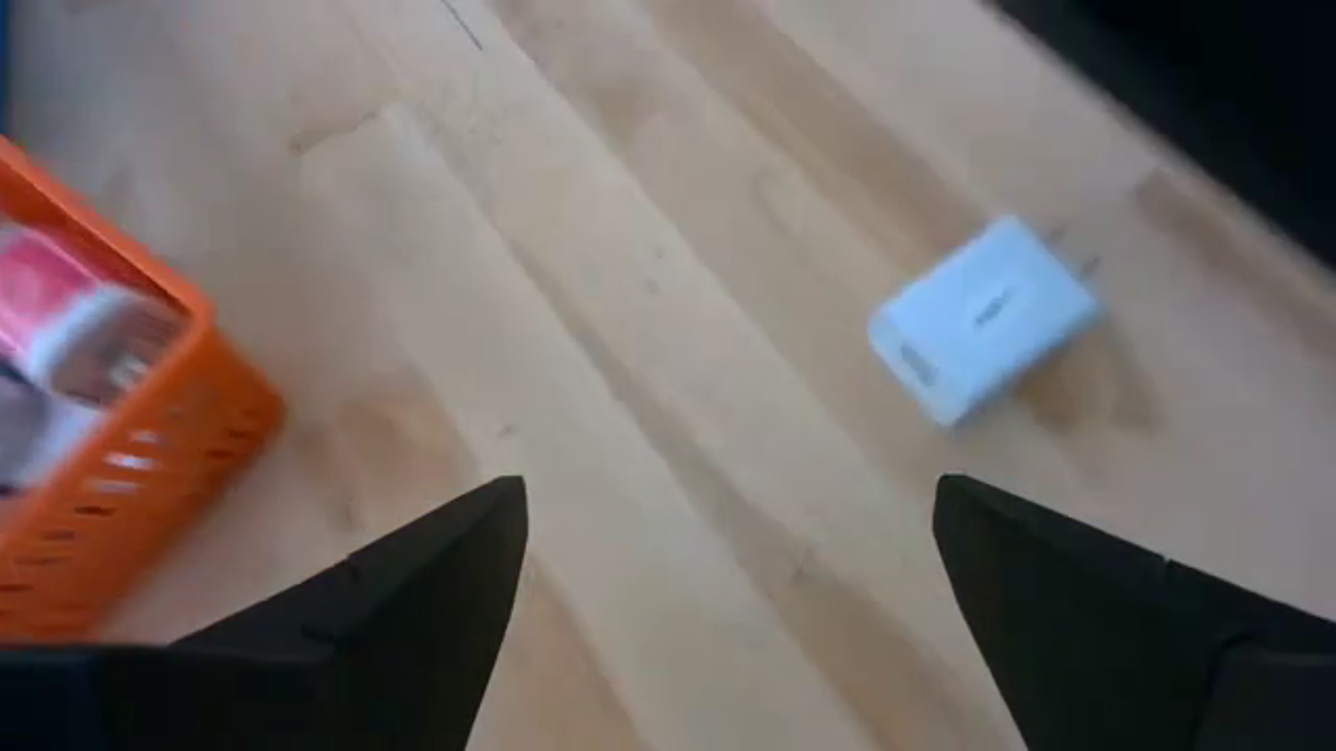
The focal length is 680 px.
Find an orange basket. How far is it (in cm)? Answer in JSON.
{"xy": [90, 528], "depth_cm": 15.3}
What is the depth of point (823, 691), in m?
0.165
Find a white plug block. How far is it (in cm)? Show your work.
Pixel: (998, 305)
Edge pixels: (900, 380), (1058, 259)
Size in the image = sqrt((1058 - 900)^2 + (380 - 259)^2) = 199 px
Real size: about 5.0 cm
Depth = focal length * real size / size in the image = 680 * 5.0 / 199 = 17.1 cm
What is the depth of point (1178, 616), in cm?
6.2
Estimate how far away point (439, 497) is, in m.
0.185
